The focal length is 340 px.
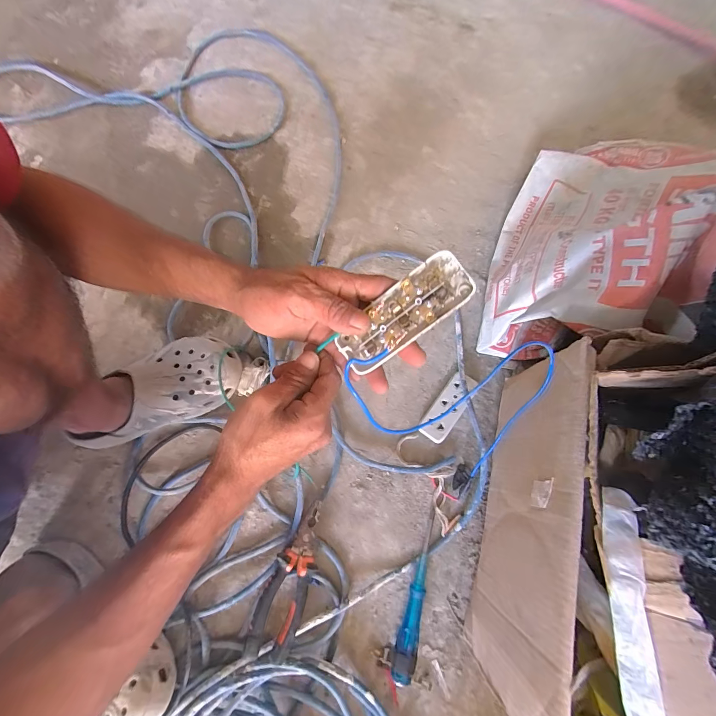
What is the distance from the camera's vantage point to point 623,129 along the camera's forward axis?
2.036 feet

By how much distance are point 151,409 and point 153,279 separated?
23.4 centimetres

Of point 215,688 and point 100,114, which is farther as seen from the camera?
point 100,114

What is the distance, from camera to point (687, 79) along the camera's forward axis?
61.7 centimetres

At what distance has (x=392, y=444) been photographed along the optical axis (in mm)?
503

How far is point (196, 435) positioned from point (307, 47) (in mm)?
766

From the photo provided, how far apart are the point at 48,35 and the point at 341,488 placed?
103.0 cm

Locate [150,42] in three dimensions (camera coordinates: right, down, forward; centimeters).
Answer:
(-41.5, -63.0, 67.7)

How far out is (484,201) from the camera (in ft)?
1.948

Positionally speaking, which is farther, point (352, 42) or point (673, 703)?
point (352, 42)

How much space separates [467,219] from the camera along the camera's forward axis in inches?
22.99

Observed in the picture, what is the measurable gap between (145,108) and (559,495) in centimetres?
89.1

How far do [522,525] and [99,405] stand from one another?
488 mm

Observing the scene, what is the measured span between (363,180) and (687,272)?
482 mm

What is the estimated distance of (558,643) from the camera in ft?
0.871

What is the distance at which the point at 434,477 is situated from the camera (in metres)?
0.480

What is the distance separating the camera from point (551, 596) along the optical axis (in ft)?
0.933

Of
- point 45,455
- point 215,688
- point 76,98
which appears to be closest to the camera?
point 215,688

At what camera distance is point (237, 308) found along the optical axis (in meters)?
0.273

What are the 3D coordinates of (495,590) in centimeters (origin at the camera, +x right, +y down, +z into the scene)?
(15.2, 25.6, 37.4)

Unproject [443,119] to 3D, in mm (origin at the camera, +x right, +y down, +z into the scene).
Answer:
(161, -453, 642)

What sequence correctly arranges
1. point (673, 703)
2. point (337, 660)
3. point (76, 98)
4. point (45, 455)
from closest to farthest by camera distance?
1. point (673, 703)
2. point (337, 660)
3. point (45, 455)
4. point (76, 98)

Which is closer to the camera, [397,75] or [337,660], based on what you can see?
[337,660]
